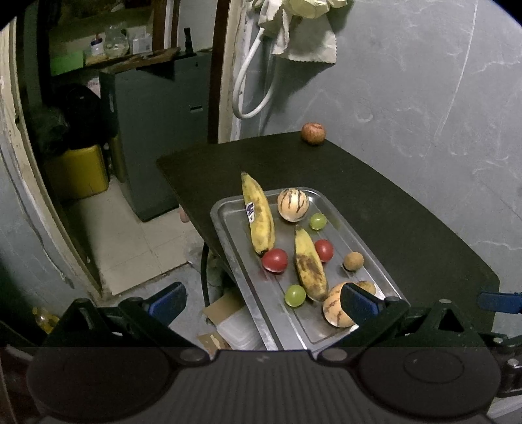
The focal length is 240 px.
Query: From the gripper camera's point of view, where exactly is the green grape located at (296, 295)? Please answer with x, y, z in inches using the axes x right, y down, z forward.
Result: (1.4, 3.1, 10.7)
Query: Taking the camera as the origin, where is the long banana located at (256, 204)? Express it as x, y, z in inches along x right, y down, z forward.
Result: (-0.5, -1.3, 14.2)
